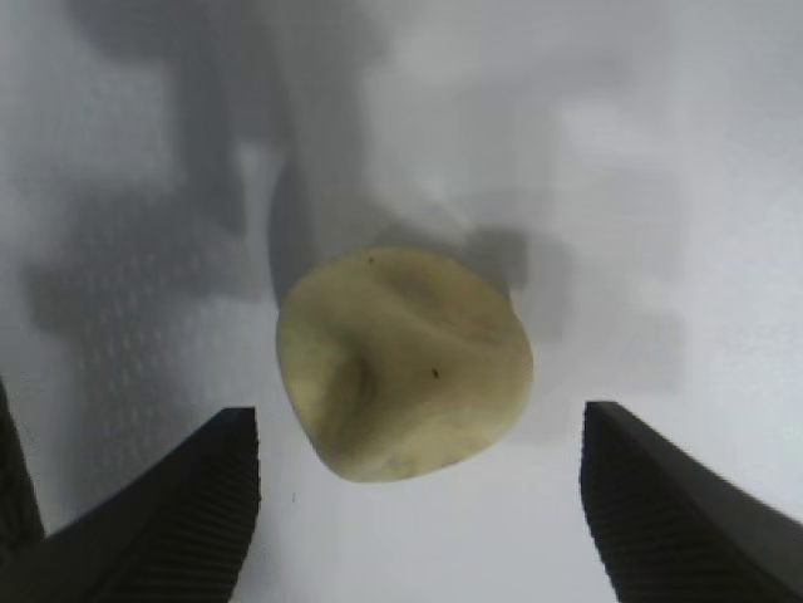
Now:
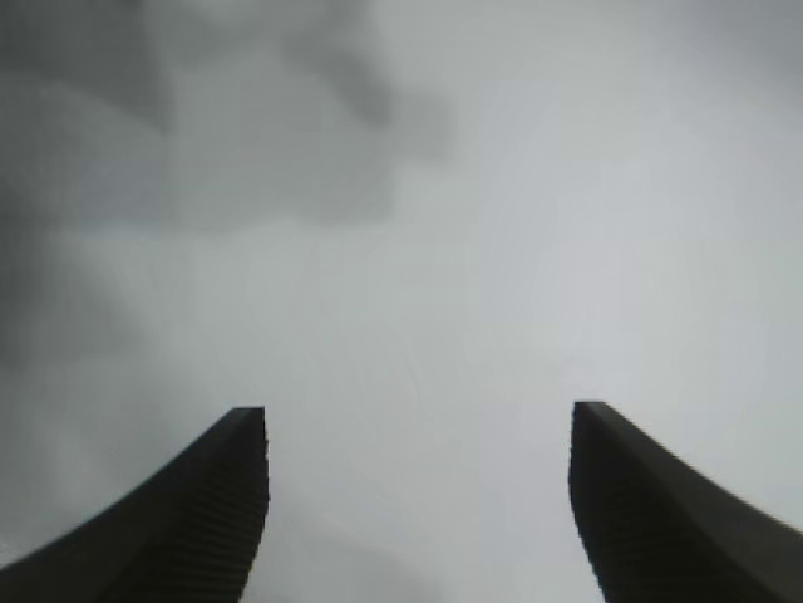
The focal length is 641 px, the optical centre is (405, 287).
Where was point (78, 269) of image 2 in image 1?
[194, 333]
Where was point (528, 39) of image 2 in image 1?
out of view
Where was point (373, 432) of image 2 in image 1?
[544, 583]
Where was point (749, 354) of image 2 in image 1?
out of view
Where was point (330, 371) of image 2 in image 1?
[488, 487]
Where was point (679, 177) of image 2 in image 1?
out of view
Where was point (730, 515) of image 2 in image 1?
on the gripper
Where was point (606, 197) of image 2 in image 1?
out of view
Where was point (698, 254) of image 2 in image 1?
out of view
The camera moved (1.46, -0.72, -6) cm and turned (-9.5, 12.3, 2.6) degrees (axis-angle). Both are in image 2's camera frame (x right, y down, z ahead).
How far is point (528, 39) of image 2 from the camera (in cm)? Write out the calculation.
Match in image 1: out of view, so can't triangulate
Depth ~ 22.3 cm
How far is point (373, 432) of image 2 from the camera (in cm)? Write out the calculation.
Match in image 1: (544, 583)
Lens distortion: small
With the camera's turn undone = (544, 583) rotated by (9.5, -12.3, -2.6) degrees = (410, 454)
Parallax in x = 410 - 373 = 37 px
Pixels from centre = 410 - 405 = 5 px
Depth = (focal length * move right - pixels from centre * move ahead) / parallax = (641 * 1.46 - 5 * (-6)) / 37 = (935.86 - (-30)) / 37 = 965.86 / 37 = 26.1 cm
